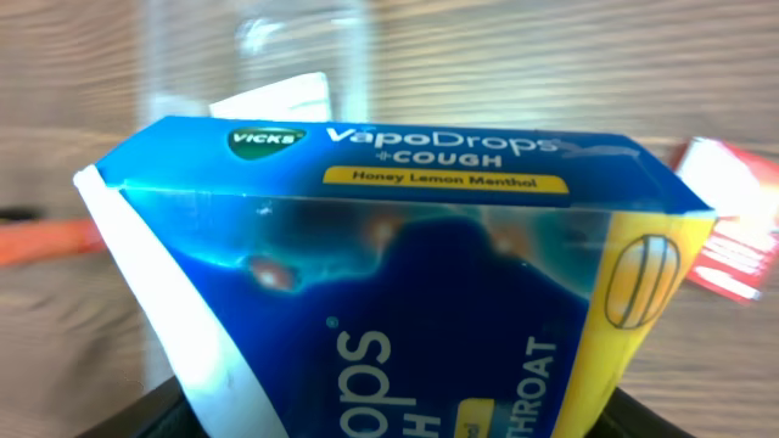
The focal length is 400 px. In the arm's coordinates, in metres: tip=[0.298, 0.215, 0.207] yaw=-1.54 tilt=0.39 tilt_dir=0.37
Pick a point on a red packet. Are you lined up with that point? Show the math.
Red packet: pixel (732, 177)
Spot straight below the gripper: (385, 362)
Offset right in the picture ≈ 0.194 m
Offset up in the picture ≈ 0.052 m
Picture right, in the arm's axes = (cos(yaw), sin(yaw)) = (cos(-1.54), sin(-1.54)) = (0.031, -1.000)
Picture up, in the arm's axes = (-sin(yaw), cos(yaw)) = (1.000, 0.031)
Move = offset right × picture right + offset up × picture up = 0.194 × (0.031, -1.000) + 0.052 × (1.000, 0.031) = (0.058, -0.192) m
Target = tip + move = (0.298, 0.215) + (0.058, -0.192) = (0.356, 0.023) m
Length of the move = √(0.058² + (-0.192)²) = 0.201 m
Lined up (within 0.02 m)? 0.201 ≥ 0.02, so no
